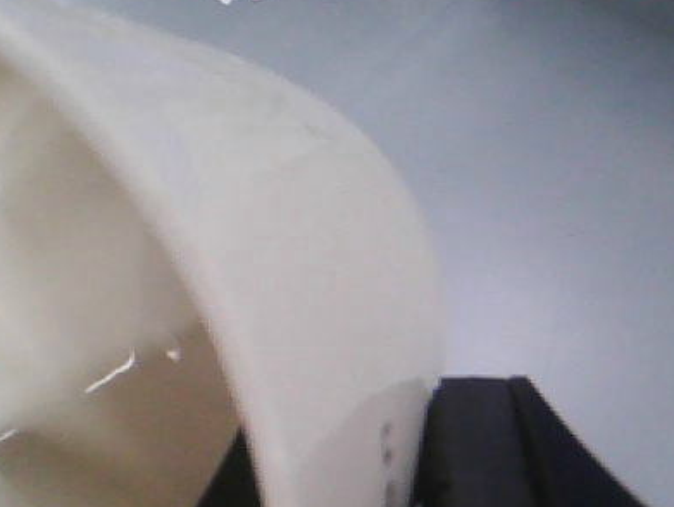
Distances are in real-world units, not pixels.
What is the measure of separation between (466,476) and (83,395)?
0.373 ft

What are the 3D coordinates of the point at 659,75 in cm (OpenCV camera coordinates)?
(60.0, -33.4, 154.2)

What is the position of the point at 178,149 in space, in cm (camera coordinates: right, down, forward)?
(-2.0, -1.4, 11.0)

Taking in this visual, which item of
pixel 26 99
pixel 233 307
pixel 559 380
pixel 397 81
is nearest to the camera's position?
pixel 233 307

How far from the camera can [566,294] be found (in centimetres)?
128.0

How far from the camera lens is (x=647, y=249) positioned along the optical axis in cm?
130.9

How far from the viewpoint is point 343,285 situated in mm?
117

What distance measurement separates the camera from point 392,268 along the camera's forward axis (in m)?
0.13

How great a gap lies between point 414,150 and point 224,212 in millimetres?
1420

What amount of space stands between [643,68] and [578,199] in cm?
35.5

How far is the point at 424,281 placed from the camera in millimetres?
144

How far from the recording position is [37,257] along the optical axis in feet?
0.62

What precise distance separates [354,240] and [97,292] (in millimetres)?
82

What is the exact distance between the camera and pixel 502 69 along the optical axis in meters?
1.60

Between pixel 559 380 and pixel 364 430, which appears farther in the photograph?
pixel 559 380

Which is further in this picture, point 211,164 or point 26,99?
point 26,99

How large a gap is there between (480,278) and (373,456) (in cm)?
123.5

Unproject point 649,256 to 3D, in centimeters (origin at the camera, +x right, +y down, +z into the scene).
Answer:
(48.4, 0.4, 130.0)

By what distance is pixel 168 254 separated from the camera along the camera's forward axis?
0.19 meters

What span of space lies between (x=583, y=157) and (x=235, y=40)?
76.4 cm

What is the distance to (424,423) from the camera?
0.386 feet

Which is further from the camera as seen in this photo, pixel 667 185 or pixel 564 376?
pixel 667 185

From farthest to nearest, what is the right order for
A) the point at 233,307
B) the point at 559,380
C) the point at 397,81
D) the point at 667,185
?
the point at 397,81 > the point at 667,185 > the point at 559,380 > the point at 233,307
